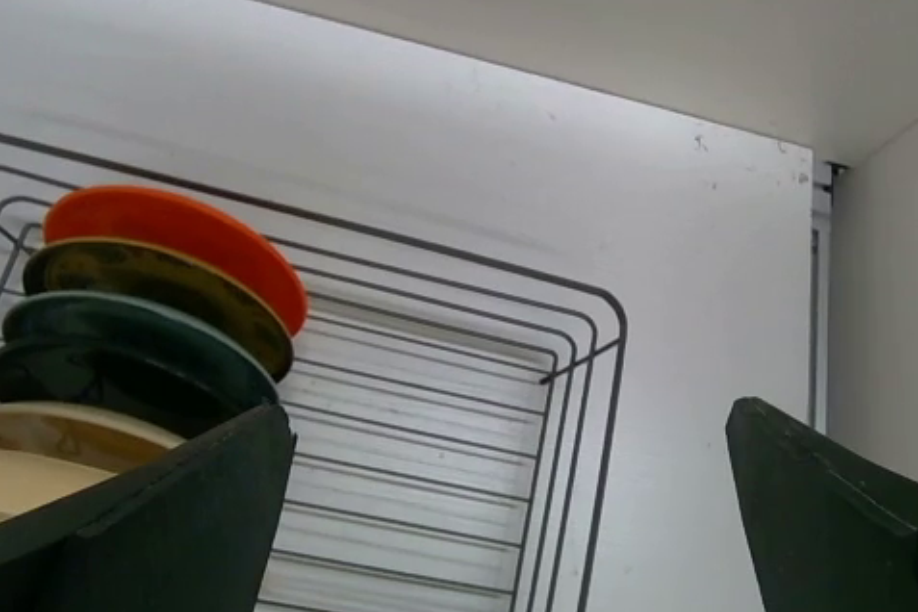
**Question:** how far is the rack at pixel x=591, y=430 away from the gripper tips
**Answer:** 421 millimetres

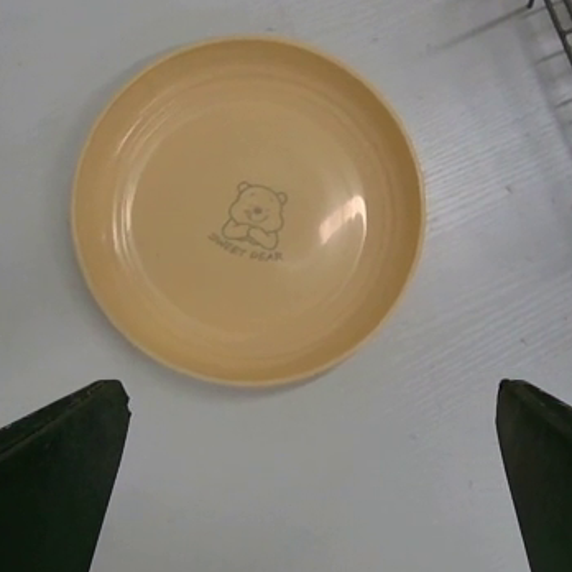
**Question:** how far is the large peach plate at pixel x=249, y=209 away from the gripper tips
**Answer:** 253 millimetres

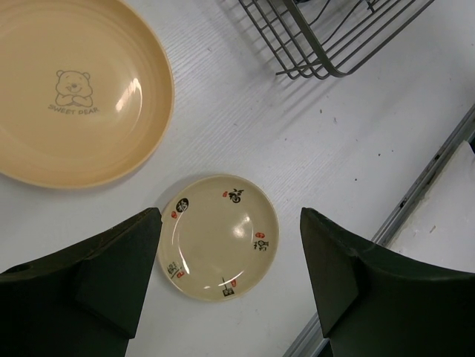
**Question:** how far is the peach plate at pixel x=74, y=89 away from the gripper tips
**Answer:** 244 millimetres

